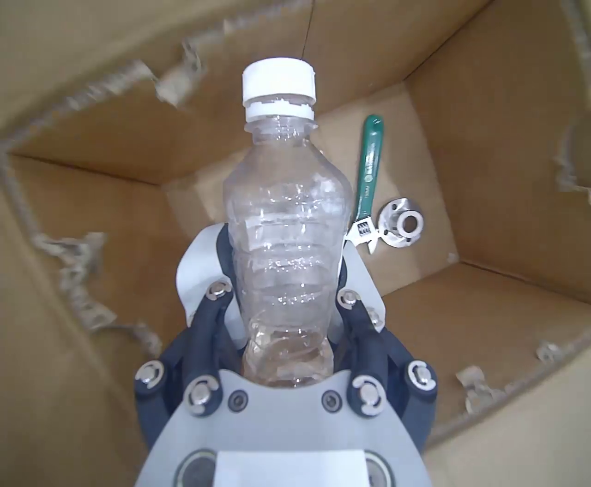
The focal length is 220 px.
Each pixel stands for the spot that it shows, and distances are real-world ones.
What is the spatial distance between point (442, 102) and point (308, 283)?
0.276 m

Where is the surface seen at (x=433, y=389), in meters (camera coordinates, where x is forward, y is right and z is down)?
(0.066, 0.046, 0.045)

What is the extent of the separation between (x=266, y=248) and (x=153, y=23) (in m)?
0.101

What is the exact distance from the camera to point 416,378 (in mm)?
69

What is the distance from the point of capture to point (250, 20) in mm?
95

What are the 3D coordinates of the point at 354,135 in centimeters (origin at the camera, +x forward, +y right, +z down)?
(26.0, 8.0, -13.2)

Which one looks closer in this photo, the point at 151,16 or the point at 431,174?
the point at 151,16

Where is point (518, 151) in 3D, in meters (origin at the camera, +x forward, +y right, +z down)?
(0.180, 0.207, -0.085)

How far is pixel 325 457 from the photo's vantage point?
0.052 metres

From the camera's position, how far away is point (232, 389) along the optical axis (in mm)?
62

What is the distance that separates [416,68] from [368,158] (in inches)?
4.45

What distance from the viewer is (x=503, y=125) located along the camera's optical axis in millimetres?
184

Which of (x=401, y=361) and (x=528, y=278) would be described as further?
(x=528, y=278)

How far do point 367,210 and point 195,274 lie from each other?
21.9cm

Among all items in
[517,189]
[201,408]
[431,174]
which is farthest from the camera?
[431,174]

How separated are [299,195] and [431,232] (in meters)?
0.270

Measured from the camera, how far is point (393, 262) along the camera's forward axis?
0.930 feet

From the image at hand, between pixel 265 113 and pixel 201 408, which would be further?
pixel 265 113

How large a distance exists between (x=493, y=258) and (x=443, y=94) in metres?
0.193

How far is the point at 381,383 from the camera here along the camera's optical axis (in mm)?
64

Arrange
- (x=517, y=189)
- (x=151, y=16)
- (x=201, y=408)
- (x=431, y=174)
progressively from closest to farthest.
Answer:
(x=201, y=408)
(x=151, y=16)
(x=517, y=189)
(x=431, y=174)

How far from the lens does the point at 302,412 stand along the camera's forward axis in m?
0.058

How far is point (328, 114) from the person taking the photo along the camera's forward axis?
25.4cm
